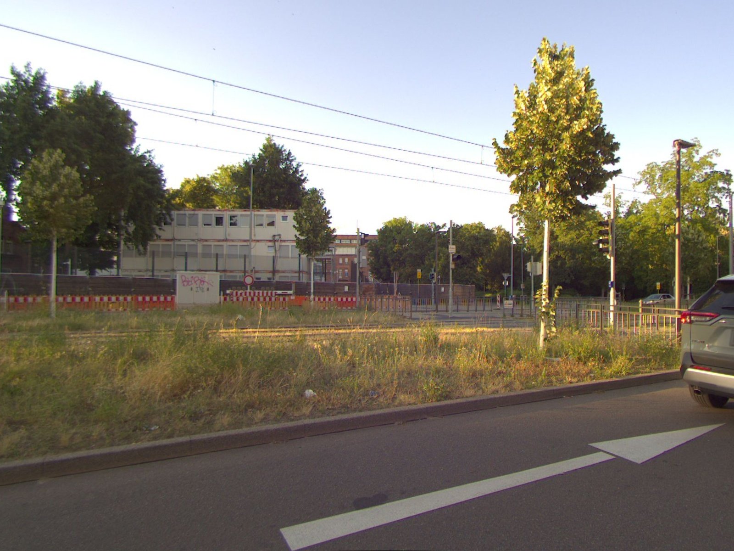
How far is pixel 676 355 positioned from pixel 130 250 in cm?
4666

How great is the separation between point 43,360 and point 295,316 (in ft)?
35.1

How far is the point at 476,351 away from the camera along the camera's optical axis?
790 cm

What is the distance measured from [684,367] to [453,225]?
68.0m

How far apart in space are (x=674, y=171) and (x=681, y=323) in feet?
21.5

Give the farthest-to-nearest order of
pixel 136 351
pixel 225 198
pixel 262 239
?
pixel 225 198 → pixel 262 239 → pixel 136 351

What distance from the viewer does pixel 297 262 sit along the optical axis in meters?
39.8

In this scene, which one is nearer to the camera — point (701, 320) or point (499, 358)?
point (701, 320)

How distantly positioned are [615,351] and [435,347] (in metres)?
3.35

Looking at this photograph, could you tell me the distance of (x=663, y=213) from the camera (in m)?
58.9

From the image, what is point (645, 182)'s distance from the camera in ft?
229

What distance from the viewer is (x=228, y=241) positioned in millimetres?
43657

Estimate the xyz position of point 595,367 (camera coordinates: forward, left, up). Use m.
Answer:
(7.11, -3.69, -1.43)

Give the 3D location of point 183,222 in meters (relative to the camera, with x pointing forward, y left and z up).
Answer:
(43.73, 17.31, 4.87)

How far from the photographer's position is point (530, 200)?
363 inches

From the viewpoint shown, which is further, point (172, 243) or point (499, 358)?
point (172, 243)

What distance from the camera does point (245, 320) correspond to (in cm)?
1674

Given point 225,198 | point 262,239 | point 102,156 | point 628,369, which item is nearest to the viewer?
point 628,369

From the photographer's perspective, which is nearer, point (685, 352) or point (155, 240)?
point (685, 352)

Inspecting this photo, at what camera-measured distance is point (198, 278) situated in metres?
25.4

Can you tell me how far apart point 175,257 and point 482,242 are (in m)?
32.5

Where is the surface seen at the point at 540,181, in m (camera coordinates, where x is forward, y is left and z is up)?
(9.27, -3.61, 1.88)

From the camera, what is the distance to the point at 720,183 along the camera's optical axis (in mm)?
59109
